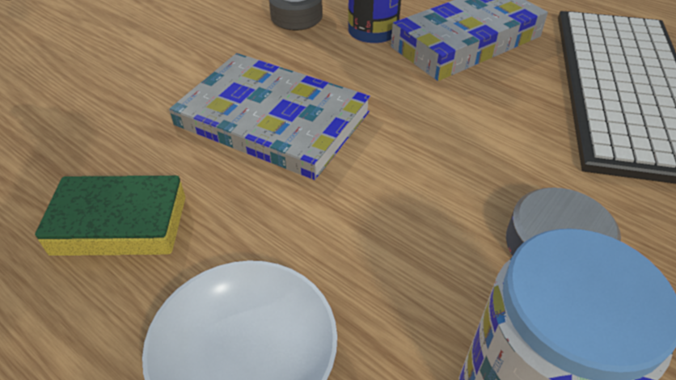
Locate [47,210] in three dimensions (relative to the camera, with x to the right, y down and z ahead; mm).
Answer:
(-246, 17, 454)

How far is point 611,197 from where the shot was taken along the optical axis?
1.652 feet

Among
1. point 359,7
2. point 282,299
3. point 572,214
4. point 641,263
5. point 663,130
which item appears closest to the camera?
point 641,263

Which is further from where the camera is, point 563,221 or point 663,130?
point 663,130

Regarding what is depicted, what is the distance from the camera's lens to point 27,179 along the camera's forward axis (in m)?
0.520

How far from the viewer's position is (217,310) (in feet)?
1.359

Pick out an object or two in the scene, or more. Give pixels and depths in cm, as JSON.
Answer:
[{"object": "keyboard", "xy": [630, 99], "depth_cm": 58.0}, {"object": "book", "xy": [272, 114], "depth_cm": 55.4}, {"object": "box", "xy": [466, 31], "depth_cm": 64.0}, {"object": "sponge", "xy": [112, 216], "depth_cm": 45.0}]

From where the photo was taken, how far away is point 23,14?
739mm

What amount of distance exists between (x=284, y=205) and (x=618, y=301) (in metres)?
0.303

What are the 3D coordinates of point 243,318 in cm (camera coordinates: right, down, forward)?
(-7.2, 9.9, 41.2)

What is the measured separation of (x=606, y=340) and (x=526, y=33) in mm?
515

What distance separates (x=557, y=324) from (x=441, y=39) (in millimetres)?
446

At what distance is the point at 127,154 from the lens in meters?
0.544

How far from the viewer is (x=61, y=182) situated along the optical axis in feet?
1.565

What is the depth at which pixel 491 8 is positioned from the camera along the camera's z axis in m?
0.678

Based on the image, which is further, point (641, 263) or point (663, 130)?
point (663, 130)

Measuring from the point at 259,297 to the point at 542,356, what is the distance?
0.754 ft

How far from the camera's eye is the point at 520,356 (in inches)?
10.35
